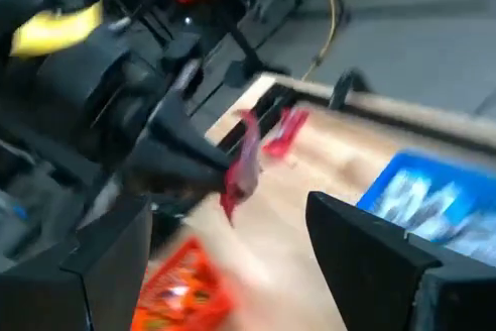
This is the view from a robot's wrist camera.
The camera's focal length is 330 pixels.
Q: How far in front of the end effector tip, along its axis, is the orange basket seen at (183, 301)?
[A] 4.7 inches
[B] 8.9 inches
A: B
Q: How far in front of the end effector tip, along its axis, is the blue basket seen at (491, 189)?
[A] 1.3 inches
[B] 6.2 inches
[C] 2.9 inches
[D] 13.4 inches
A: B
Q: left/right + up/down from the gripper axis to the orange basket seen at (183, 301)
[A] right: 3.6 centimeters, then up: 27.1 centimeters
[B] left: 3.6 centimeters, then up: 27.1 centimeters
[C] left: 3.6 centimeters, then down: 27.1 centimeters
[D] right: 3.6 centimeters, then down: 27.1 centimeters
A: C
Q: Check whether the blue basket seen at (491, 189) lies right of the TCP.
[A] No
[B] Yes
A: B
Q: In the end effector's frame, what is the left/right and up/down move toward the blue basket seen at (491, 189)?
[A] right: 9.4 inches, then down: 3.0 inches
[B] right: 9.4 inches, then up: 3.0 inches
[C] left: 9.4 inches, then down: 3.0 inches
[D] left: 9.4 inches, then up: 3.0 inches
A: A
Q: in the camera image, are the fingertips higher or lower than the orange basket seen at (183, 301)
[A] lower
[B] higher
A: B
